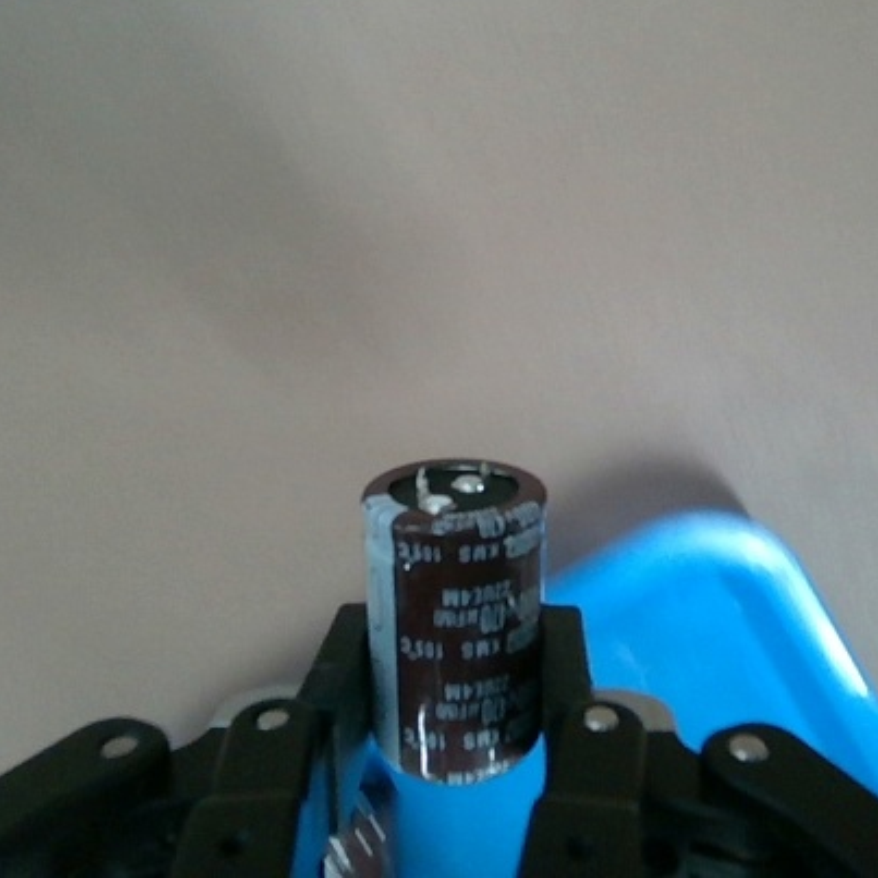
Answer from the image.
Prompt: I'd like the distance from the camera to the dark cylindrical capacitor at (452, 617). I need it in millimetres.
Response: Somewhere near 133 millimetres.

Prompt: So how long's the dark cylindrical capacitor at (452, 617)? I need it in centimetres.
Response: It's about 5.3 centimetres long.

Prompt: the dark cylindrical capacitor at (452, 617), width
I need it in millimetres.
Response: Just about 29 millimetres.

